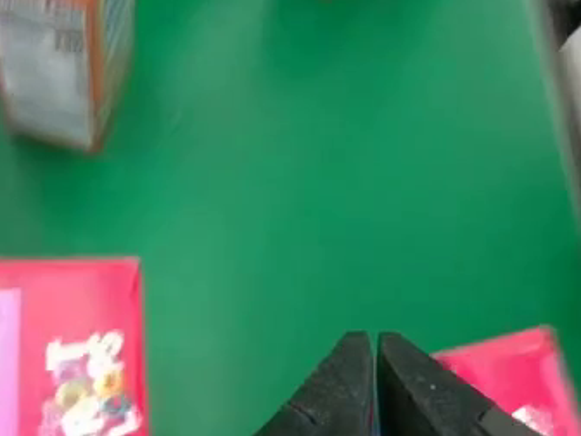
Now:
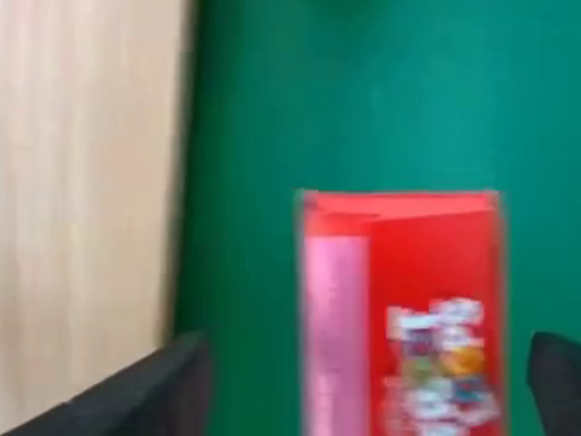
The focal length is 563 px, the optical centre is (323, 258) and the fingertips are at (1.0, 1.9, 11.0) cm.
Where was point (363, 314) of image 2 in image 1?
[22, 350]
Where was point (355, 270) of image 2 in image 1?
[15, 316]
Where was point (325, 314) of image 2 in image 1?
out of view
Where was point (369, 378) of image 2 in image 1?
[26, 405]
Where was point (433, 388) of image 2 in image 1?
[82, 408]
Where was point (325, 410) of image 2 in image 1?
out of view
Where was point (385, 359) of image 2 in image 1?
[43, 388]
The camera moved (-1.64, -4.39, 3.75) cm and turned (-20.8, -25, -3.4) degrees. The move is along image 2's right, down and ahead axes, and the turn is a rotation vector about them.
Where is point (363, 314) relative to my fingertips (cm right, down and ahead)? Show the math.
In image 1: (22, 350)
Lens distortion: small
Corrected for the turn = (22, 350) rotated by (20.8, 25, 3.4) degrees = (294, 132)
Disparity in y = 132 − 314 = -182 px
Pixels from centre = 132 − 258 = -126 px
Depth = (focal length × move down − pixels from centre × move ahead) / disparity = (563 × (-4.39) − (-126) × 3.75) / (-182) = (-2471.57 − (-472.5)) / (-182) = -1999.07 / (-182) = 11.0 cm
Right of the camera = (x − centre x) × depth / focal length = (363 − 323) × 11.0 / 563 = 0.8 cm
Down from the camera = (y − centre y) × depth / focal length = (314 − 258) × 11.0 / 563 = 1.1 cm
Offset = (right, down, depth) − fingertips = (0.8, 1.1, 11.0) − (1.0, 1.9, 11.0) = (-0.2, -0.8, 0.0) cm
Between the fingers? yes
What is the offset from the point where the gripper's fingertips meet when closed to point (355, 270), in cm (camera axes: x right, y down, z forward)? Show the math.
In image 1: (15, 316)
Lens distortion: small
Corrected for the turn = (15, 316) rotated by (20.8, 25, 3.4) degrees = (287, 101)
Disparity in y = 101 − 270 = -169 px
Pixels from centre = 101 − 258 = -157 px
Depth = (focal length × move down − pixels from centre × move ahead) / disparity = (563 × (-4.39) − (-157) × 3.75) / (-169) = (-2471.57 − (-588.75)) / (-169) = -1882.82 / (-169) = 11.1 cm
Right of the camera = (x − centre x) × depth / focal length = (355 − 323) × 11.1 / 563 = 0.6 cm
Down from the camera = (y − centre y) × depth / focal length = (270 − 258) × 11.1 / 563 = 0.2 cm
Offset = (right, down, depth) − fingertips = (0.6, 0.2, 11.1) − (1.0, 1.9, 11.0) = (-0.4, -1.7, 0.1) cm
Between the fingers? maybe
